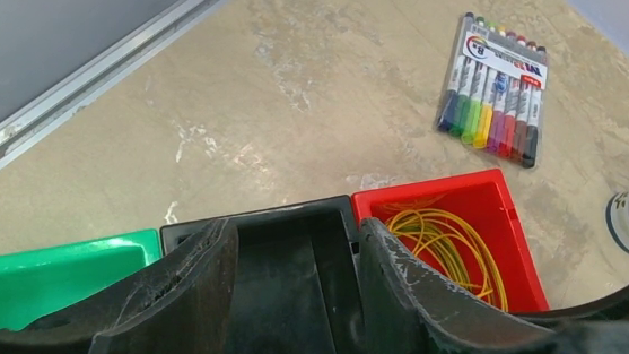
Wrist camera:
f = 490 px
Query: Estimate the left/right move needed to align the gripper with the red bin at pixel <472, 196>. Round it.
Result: About 12 cm to the right.
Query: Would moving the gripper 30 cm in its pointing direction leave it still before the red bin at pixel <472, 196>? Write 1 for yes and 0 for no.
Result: 0
